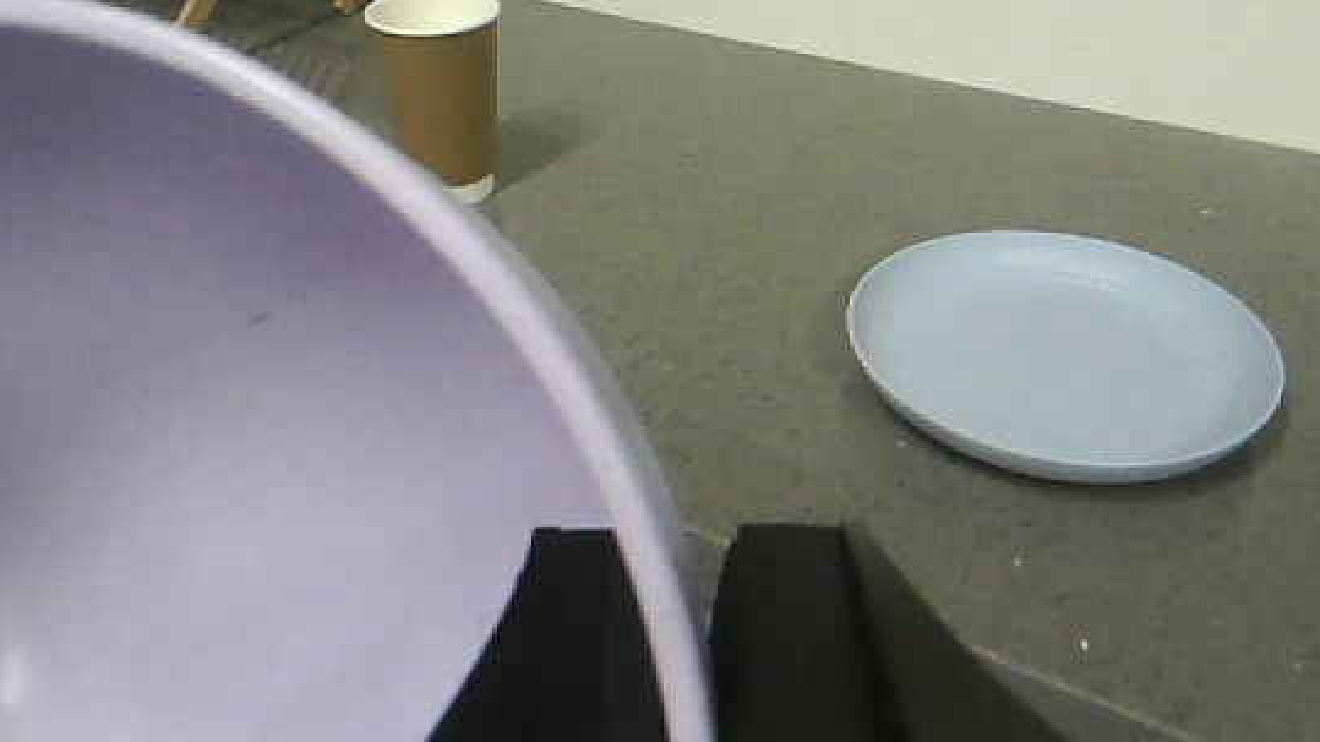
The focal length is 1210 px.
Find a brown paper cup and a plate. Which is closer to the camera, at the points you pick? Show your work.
Brown paper cup: pixel (434, 30), depth ~ 77.5 cm
Plate: pixel (1066, 356), depth ~ 67.3 cm
Depths: 67.3 < 77.5
Closer: plate
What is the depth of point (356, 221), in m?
0.14
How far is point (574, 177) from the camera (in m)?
0.89
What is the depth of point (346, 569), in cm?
15.9
